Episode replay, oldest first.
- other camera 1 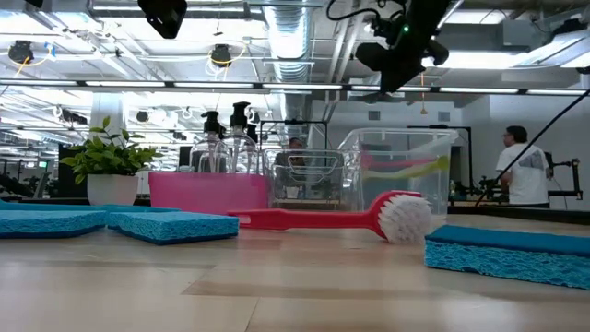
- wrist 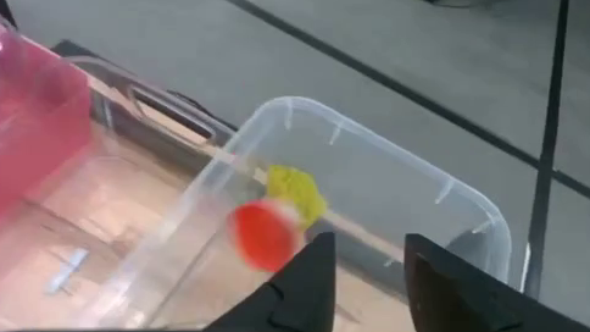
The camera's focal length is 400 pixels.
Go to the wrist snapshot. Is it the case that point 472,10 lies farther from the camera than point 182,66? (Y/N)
Y
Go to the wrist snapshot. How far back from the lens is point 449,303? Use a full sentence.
From the lens, point 449,303 is about 7 cm away.
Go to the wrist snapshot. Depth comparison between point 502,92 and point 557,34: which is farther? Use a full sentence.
From the camera's viewpoint, the farther of point 502,92 and point 557,34 is point 557,34.
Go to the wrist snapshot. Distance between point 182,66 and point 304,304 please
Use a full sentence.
Taking depth into account, point 182,66 and point 304,304 are 189 cm apart.
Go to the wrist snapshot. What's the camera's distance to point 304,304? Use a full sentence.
Point 304,304 is at a depth of 7 cm.
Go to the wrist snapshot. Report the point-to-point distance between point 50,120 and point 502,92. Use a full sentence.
The estimated distance from point 502,92 to point 50,120 is 232 cm.
